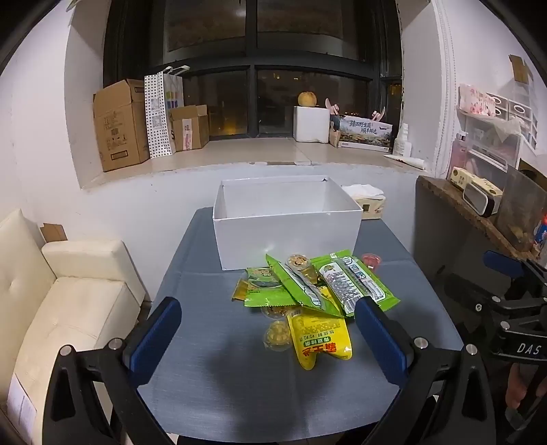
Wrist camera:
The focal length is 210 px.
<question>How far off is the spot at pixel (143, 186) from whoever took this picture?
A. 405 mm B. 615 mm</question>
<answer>B</answer>
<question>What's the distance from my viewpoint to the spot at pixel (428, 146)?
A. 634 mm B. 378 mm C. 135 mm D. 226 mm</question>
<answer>A</answer>
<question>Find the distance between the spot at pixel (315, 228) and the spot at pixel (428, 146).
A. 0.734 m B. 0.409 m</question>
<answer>A</answer>
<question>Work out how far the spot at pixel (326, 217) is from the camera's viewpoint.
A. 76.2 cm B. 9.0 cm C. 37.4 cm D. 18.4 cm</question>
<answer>C</answer>
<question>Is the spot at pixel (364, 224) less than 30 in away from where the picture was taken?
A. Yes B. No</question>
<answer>A</answer>
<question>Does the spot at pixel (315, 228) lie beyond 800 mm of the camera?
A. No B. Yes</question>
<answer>A</answer>
